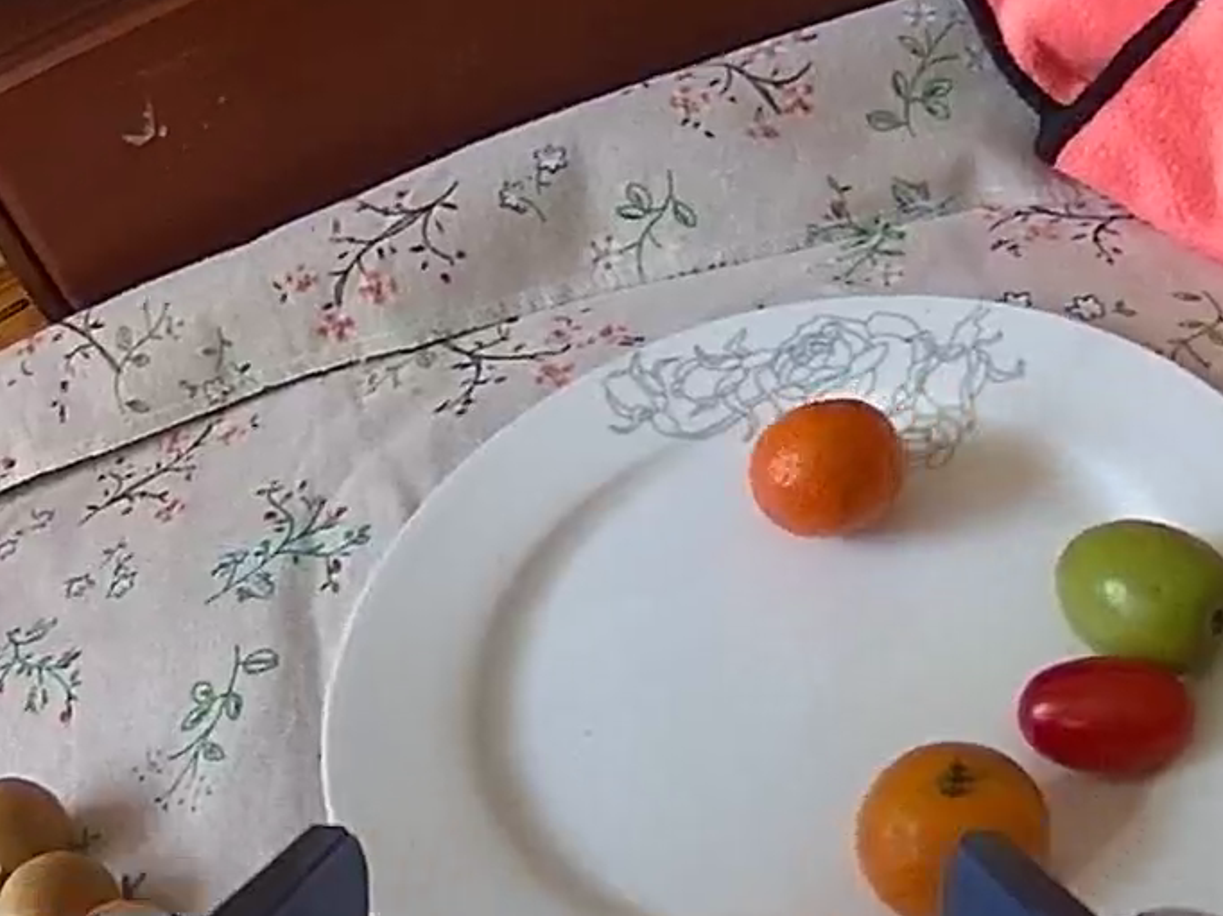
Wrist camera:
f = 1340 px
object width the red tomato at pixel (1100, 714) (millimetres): 20
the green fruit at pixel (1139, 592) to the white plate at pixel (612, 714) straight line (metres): 0.107
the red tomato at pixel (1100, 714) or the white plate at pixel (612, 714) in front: red tomato
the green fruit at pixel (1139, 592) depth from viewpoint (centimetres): 22.6
